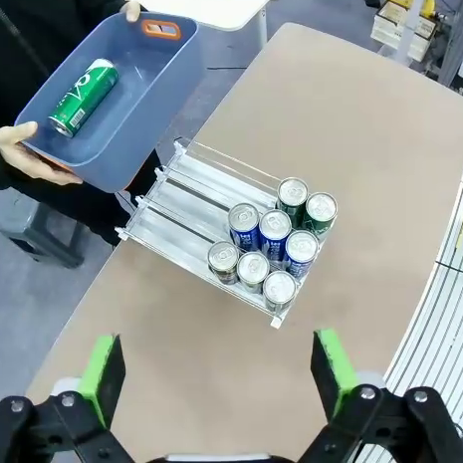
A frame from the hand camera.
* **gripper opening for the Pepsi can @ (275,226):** 0.041 m.
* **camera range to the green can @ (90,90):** 0.502 m.
